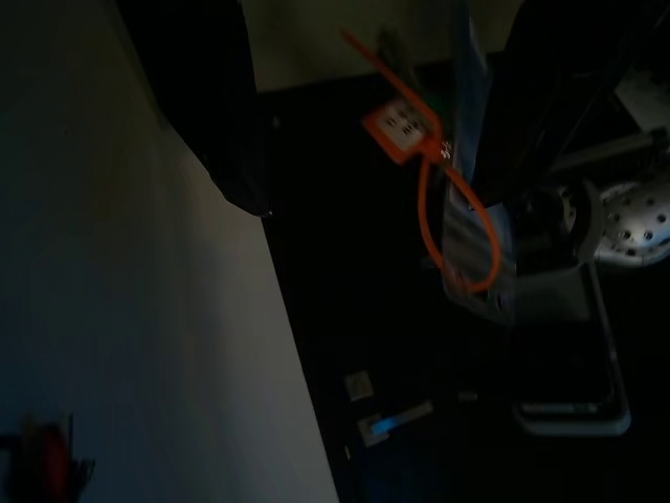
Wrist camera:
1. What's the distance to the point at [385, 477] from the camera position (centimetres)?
About 82.1 centimetres.
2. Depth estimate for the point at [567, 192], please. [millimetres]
248 millimetres from the camera.
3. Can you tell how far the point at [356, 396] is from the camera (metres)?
Maybe 0.868 metres.
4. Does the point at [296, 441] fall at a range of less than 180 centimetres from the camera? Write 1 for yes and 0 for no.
1
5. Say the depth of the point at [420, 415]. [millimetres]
I'd say 859 millimetres.
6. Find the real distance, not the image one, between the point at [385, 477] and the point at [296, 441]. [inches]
Around 7.5 inches, point to point.
